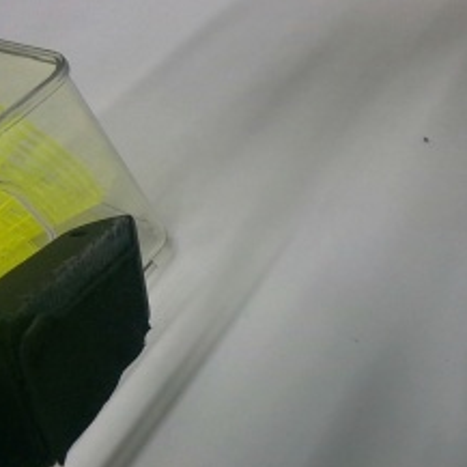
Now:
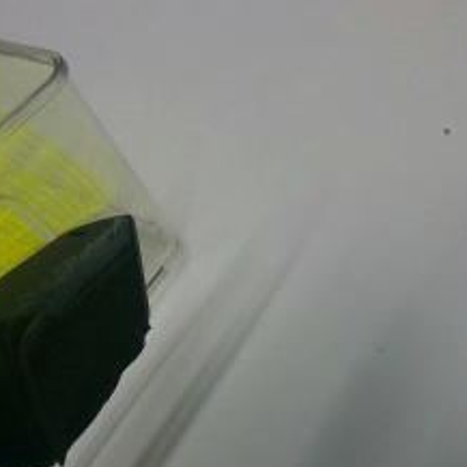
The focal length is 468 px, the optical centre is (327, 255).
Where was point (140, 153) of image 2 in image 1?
[135, 153]
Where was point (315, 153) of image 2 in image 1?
[302, 156]
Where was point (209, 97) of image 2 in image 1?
[203, 101]
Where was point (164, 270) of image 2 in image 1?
[153, 263]
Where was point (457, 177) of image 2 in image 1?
[436, 181]
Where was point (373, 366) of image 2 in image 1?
[350, 357]
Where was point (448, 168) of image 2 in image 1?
[428, 173]
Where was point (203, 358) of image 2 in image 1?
[188, 347]
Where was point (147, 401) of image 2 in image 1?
[133, 387]
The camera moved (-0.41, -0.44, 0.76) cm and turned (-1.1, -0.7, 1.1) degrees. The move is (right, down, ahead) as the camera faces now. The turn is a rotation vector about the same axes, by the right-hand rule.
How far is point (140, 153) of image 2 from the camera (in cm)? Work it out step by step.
Match in image 1: (135, 153)
Lens distortion: small
With the camera's turn undone = (135, 153) rotated by (1.1, 0.7, -1.1) degrees = (139, 148)
Parallax in y = 148 - 153 = -5 px, too small to triangulate
Depth by eye: about 21.3 cm
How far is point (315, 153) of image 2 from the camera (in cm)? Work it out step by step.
Match in image 1: (302, 156)
Lens distortion: small
With the camera's turn undone = (302, 156) rotated by (1.1, 0.7, -1.1) degrees = (306, 147)
Parallax in x = 306 - 315 = -9 px, too small to triangulate
Depth by eye: about 19.4 cm
